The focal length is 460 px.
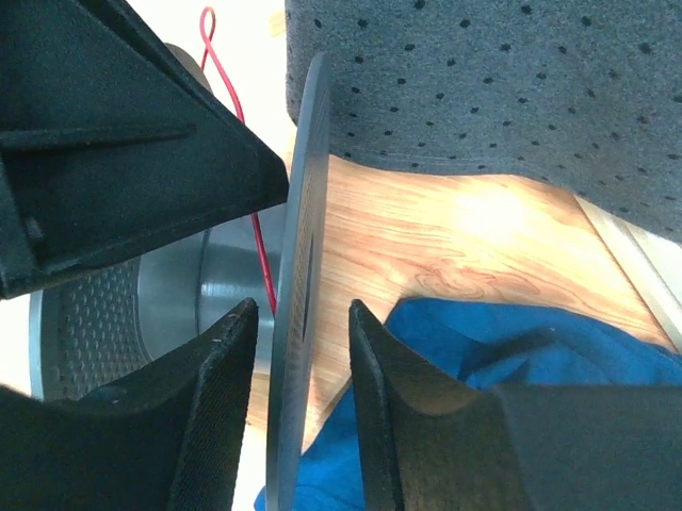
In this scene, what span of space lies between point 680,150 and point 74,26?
0.682ft

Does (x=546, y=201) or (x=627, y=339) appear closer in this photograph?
(x=627, y=339)

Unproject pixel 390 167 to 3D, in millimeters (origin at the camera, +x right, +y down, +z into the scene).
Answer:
(30, -53, 279)

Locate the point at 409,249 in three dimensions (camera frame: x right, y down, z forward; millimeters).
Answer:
(47, -4, 318)

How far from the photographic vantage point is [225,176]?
0.371ft

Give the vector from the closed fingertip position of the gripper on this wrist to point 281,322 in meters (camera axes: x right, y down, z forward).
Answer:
(-0.001, -0.003, -0.039)

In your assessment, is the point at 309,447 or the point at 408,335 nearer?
the point at 309,447

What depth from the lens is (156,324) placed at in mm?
170

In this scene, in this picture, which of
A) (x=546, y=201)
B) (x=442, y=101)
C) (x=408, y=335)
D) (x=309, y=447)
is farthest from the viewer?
(x=546, y=201)

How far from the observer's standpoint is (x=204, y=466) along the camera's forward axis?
0.276 ft

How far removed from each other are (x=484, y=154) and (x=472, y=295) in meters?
0.096

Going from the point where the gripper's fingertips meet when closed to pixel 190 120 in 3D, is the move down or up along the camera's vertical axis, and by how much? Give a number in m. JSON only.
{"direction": "up", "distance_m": 0.050}

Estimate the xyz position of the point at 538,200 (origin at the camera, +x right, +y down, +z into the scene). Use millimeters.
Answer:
(138, -39, 327)

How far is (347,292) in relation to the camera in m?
0.310

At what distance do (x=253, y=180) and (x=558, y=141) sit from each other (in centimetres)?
18.2

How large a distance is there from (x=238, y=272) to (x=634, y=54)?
15.6 cm

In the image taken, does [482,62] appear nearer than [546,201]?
Yes

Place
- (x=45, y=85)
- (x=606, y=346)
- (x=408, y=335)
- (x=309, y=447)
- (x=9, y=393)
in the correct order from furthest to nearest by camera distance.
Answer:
(x=408, y=335)
(x=309, y=447)
(x=606, y=346)
(x=45, y=85)
(x=9, y=393)

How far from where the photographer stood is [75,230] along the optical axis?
8.2cm

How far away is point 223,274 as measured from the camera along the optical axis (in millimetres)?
174

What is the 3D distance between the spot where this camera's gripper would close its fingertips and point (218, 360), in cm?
5.5

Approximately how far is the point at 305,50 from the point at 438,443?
0.200 meters

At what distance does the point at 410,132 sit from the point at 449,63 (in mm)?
50

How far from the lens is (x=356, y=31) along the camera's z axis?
183 millimetres

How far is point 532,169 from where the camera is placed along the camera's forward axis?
0.905 feet

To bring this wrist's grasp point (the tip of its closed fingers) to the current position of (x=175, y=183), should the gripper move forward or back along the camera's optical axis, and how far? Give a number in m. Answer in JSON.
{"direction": "back", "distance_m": 0.048}

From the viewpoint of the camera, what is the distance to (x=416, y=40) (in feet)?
0.606
